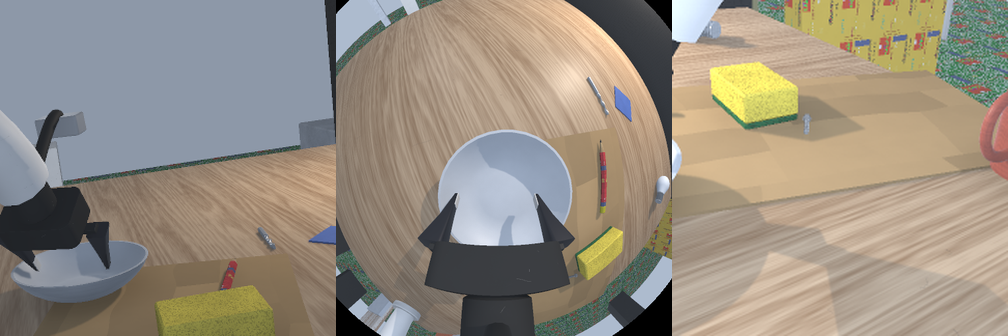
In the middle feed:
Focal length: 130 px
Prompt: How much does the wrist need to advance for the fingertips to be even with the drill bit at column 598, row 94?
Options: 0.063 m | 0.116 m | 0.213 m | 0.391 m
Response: 0.116 m

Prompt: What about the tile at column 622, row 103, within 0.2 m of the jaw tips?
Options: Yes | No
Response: No

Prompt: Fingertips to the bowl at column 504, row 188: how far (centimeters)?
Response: 2.5 cm.

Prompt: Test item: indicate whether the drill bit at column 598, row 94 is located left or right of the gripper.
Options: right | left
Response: right

